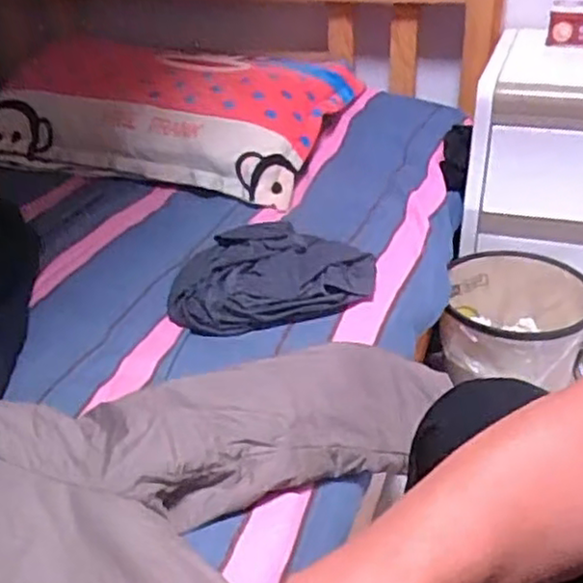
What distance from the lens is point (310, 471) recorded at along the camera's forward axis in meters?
0.641

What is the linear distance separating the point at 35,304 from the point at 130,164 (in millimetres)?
365

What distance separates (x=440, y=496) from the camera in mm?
360

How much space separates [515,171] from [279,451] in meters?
0.676

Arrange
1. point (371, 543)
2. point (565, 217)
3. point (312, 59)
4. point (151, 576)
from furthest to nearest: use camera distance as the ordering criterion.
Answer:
point (312, 59) > point (565, 217) > point (151, 576) > point (371, 543)

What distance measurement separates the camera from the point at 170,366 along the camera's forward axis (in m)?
0.829

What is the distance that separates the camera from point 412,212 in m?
1.100

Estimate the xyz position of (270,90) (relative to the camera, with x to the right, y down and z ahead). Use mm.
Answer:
(-37, -348, 1230)

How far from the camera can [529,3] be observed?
4.476 feet

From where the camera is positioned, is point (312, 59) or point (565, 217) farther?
point (312, 59)

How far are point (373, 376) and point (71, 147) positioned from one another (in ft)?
2.593

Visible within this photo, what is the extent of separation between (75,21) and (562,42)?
91.5 cm

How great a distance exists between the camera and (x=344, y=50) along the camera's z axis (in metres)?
1.384

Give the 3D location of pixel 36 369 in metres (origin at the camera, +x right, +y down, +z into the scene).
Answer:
(-0.342, 0.105, 0.942)

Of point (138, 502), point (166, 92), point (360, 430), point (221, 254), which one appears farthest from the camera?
point (166, 92)

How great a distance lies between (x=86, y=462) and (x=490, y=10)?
3.665ft

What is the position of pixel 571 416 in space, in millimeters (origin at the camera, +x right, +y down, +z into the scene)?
(150, 67, 373)

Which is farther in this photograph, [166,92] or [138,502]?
[166,92]

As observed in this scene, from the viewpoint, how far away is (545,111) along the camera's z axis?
1056 millimetres

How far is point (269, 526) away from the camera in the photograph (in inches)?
23.87

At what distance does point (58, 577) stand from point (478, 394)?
326 mm

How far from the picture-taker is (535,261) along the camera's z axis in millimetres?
1137
